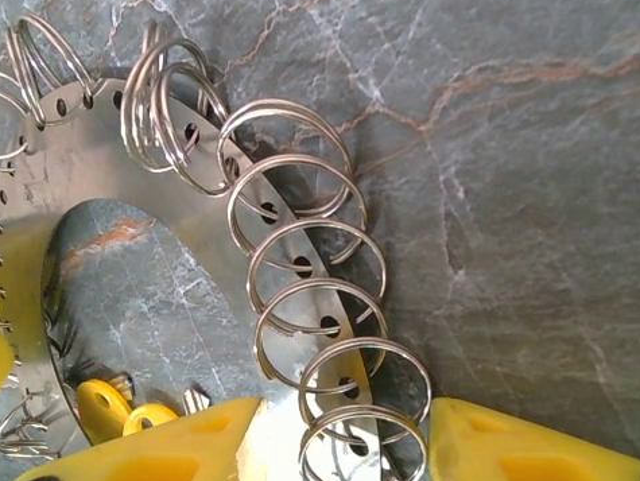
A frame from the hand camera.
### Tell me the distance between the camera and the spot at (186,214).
112 millimeters.

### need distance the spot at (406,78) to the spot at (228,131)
35 millimeters.

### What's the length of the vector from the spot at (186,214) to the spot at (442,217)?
57 millimeters.

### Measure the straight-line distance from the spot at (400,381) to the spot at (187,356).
63 millimeters.

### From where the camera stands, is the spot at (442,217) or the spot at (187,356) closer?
The spot at (442,217).

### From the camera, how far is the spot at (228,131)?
94 millimeters.

